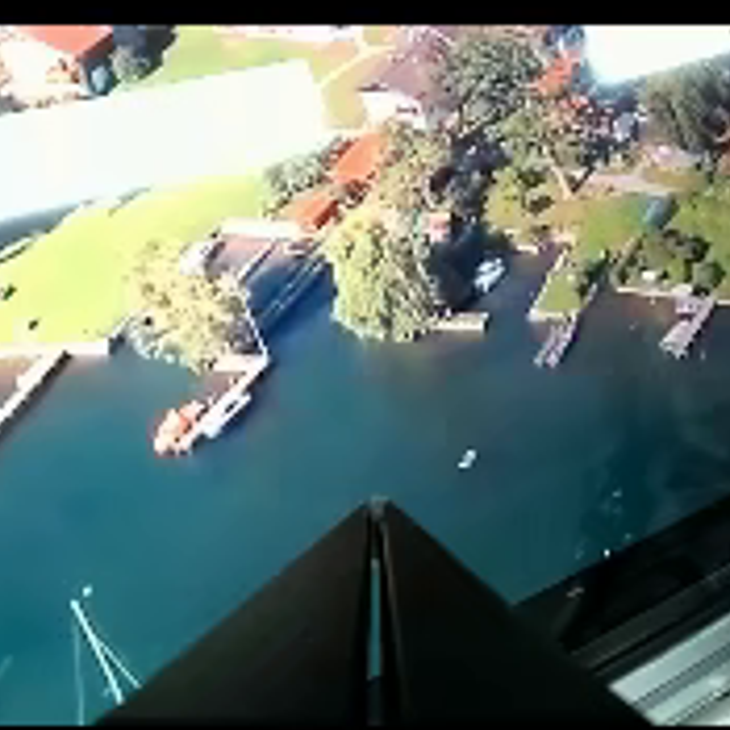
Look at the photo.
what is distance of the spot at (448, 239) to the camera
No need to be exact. About 51 cm.
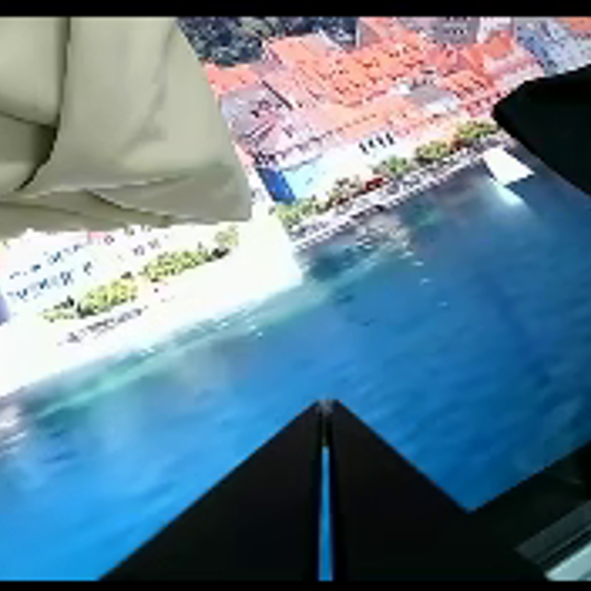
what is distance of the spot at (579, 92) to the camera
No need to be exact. About 67 cm.
